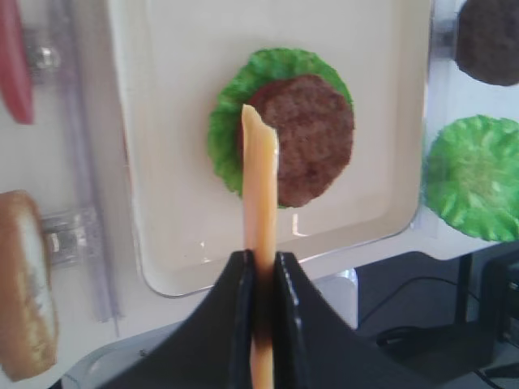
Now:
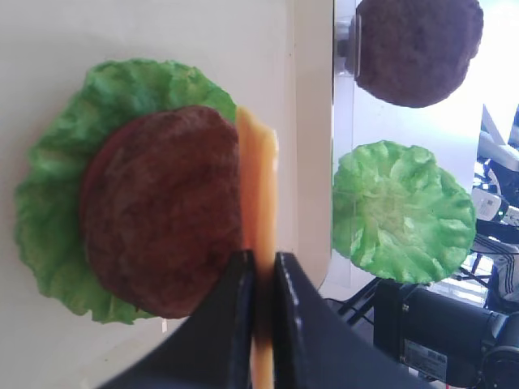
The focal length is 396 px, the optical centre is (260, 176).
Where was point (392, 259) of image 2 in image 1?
[480, 220]
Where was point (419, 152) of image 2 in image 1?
[507, 124]
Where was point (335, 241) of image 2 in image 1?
[428, 200]
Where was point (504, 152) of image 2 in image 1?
out of view
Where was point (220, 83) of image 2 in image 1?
[333, 63]
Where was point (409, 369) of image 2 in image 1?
[512, 347]
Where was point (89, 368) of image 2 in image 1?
[235, 232]
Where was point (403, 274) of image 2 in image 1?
[489, 233]
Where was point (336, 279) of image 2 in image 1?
[426, 231]
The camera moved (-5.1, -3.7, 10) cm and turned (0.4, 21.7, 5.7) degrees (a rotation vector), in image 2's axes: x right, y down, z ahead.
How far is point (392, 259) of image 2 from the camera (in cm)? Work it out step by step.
In image 1: (480, 220)
Lens distortion: small
Without the rotation = (480, 220) rotated by (-0.4, -21.7, -5.7) degrees = (314, 205)
Parallax in x = 314 - 392 = -78 px
Pixels from centre = 314 - 260 = 54 px
Depth = (focal length · move right - pixels from centre · move ahead) / parallax = (396 · (-5.1) - 54 · 10) / (-78) = (-2019.6 - 540) / (-78) = -2559.6 / (-78) = 32.8 cm
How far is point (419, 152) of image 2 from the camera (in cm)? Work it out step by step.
In image 1: (507, 124)
Lens distortion: small
Without the rotation = (507, 124) rotated by (-0.4, -21.7, -5.7) degrees = (327, 120)
Parallax in x = 327 - 419 = -92 px
Pixels from centre = 327 - 260 = 67 px
Depth = (focal length · move right - pixels from centre · move ahead) / parallax = (396 · (-5.1) - 67 · 10) / (-92) = (-2019.6 - 670) / (-92) = -2689.6 / (-92) = 29.2 cm
